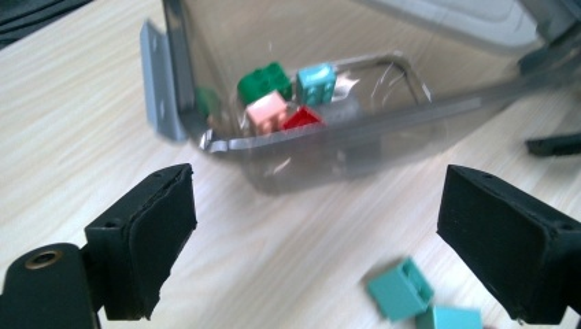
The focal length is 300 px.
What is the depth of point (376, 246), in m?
0.245
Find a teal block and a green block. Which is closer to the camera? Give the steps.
Teal block: at (400, 291), depth ≈ 20.7 cm
Green block: at (267, 80), depth ≈ 28.0 cm
Comparison: 20.7 < 28.0
Answer: teal block
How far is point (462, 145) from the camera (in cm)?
28.1
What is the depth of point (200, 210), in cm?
25.9
